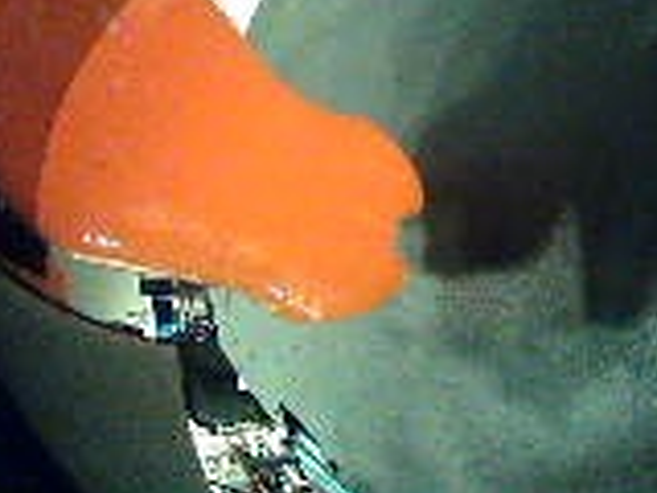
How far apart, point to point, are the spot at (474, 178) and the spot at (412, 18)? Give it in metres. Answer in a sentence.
Between the spot at (474, 178) and the spot at (412, 18), the distance is 0.115 m.
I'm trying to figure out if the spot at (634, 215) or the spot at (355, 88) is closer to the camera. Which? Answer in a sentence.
In the comparison between the spot at (634, 215) and the spot at (355, 88), the closer to the camera is the spot at (634, 215).
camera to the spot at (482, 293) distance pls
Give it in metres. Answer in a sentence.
The distance between the lens and the spot at (482, 293) is 0.117 m.
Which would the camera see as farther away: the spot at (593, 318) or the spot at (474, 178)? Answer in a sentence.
Of the spot at (593, 318) and the spot at (474, 178), the more distant from the viewpoint is the spot at (474, 178).
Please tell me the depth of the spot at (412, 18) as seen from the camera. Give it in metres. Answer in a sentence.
The distance from the camera to the spot at (412, 18) comes out to 0.150 m.
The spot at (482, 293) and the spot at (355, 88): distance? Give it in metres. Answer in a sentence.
The segment joining the spot at (482, 293) and the spot at (355, 88) has a length of 0.159 m.
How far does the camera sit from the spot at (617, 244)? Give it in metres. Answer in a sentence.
From where the picture was taken, the spot at (617, 244) is about 0.068 m away.
